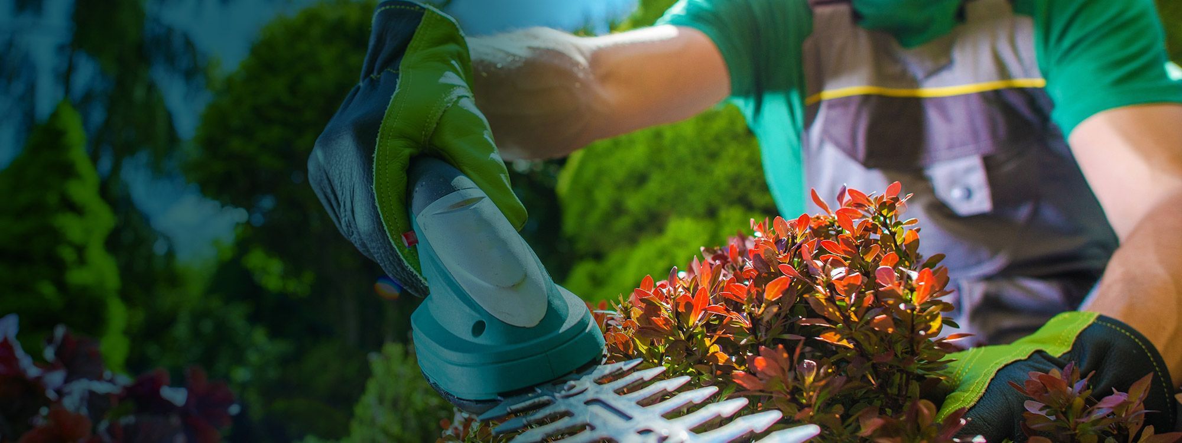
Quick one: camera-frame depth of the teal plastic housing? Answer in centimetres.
~49.2 centimetres
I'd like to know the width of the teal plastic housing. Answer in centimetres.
~8.7 centimetres
